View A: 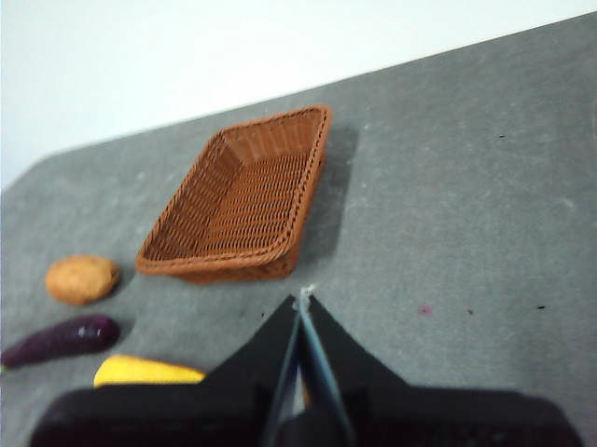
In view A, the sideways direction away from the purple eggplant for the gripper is right.
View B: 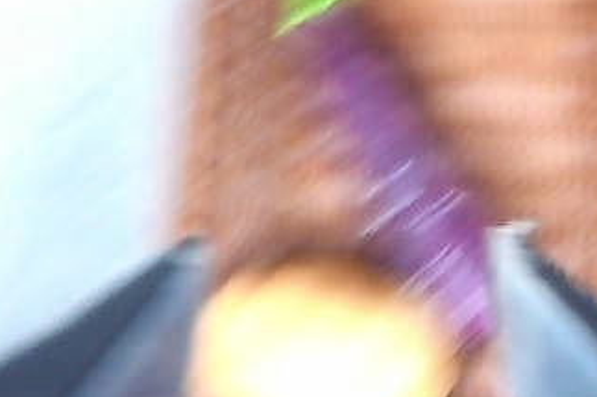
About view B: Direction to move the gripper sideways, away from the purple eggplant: left.
